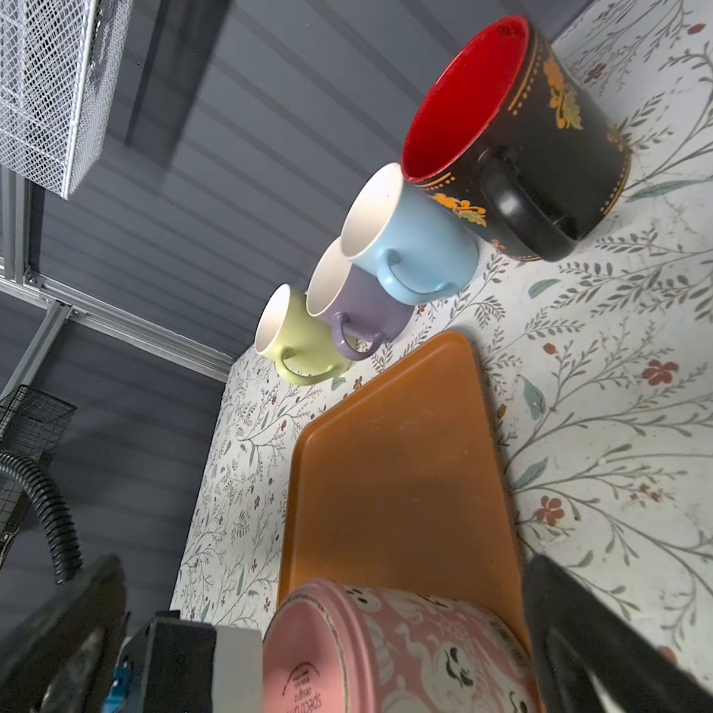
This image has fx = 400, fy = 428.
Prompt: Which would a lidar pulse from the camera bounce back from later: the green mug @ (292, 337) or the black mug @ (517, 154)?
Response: the green mug

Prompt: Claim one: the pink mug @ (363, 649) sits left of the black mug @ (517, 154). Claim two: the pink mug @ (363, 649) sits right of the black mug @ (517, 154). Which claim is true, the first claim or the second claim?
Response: the first claim

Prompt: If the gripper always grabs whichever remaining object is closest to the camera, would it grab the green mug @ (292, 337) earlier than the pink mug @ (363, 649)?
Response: no

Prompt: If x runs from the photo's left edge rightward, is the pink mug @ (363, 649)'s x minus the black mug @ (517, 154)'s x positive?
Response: no

